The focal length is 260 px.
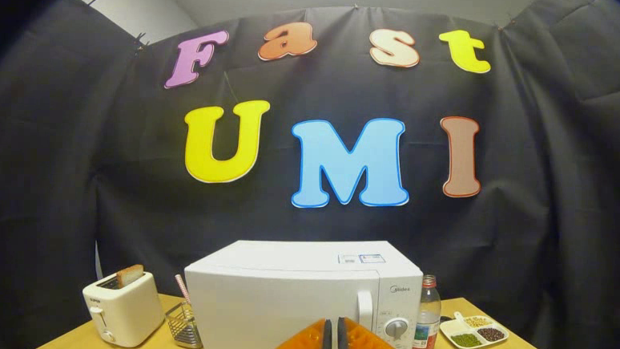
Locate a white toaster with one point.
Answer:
(122, 308)

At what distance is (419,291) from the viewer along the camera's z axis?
1.097 ft

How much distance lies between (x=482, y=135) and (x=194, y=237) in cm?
102.2

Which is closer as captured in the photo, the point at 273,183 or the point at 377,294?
the point at 377,294

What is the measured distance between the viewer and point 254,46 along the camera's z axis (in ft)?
3.014

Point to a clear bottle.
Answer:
(426, 318)

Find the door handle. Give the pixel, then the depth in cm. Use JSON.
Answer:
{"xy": [365, 309], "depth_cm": 32.4}

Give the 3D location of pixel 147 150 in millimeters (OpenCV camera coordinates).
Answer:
(-609, -130, 852)

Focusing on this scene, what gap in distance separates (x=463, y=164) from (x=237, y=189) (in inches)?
27.99

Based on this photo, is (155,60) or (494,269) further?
(155,60)

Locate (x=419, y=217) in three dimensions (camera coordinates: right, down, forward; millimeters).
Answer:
(323, 140, 719)

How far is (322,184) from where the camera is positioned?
2.536 feet

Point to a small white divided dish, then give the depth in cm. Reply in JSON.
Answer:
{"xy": [474, 333], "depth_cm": 39.5}

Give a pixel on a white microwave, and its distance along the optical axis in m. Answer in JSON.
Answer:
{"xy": [291, 294], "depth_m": 0.352}

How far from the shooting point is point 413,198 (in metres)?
0.730

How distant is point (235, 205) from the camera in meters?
0.790

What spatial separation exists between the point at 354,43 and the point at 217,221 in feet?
2.772

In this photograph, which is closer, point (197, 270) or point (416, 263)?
point (197, 270)

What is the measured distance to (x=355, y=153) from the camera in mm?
774

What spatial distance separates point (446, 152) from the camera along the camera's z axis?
0.738 metres

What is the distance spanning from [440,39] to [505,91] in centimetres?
33.5

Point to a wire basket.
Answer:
[185,324]

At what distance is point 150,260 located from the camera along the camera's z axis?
0.772 m
